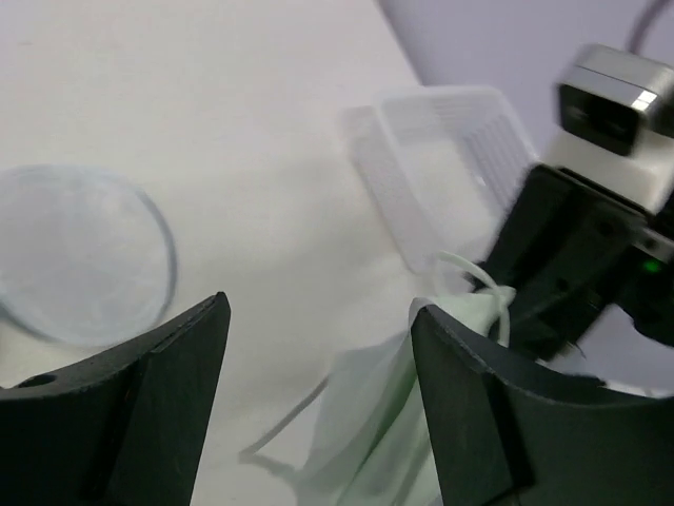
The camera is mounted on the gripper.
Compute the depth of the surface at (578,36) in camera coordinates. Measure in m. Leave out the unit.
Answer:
0.613
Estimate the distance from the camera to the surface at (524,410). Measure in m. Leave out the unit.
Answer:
0.061
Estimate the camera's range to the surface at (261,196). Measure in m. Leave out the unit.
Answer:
0.490
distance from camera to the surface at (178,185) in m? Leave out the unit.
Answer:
0.438
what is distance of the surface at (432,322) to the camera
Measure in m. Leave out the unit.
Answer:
0.119
